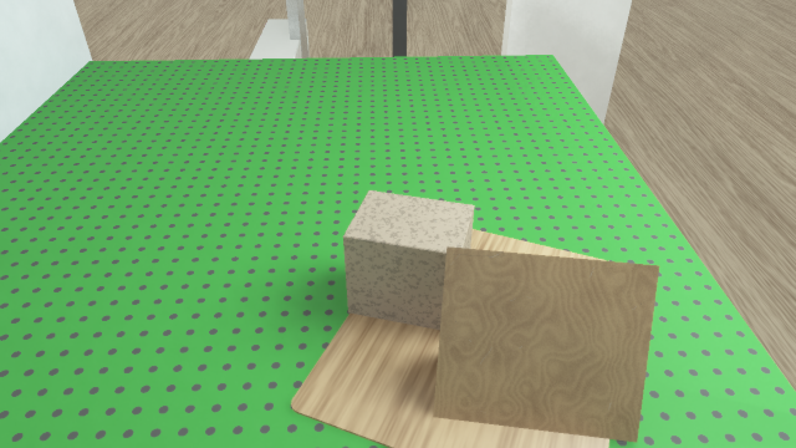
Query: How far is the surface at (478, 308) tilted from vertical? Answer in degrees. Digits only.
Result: 29
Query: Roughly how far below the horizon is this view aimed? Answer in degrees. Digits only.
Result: 36
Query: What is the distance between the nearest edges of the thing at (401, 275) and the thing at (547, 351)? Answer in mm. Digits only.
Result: 23
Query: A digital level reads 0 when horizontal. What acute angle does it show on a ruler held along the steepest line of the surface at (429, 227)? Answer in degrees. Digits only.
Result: 0
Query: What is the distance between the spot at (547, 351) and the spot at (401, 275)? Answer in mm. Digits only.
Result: 131
